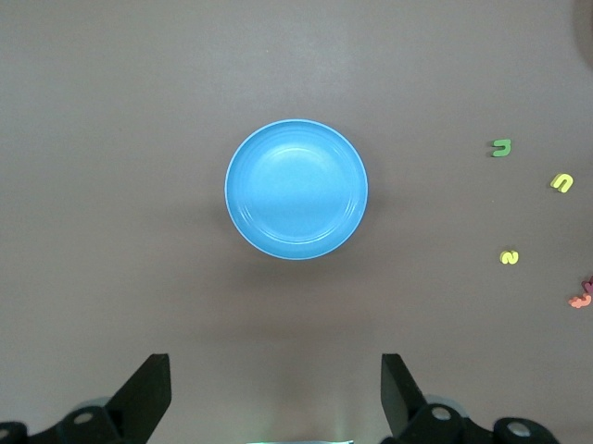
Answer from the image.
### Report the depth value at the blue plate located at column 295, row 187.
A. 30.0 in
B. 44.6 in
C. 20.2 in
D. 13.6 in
C.

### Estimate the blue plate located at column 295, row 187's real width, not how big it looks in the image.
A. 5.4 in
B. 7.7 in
B.

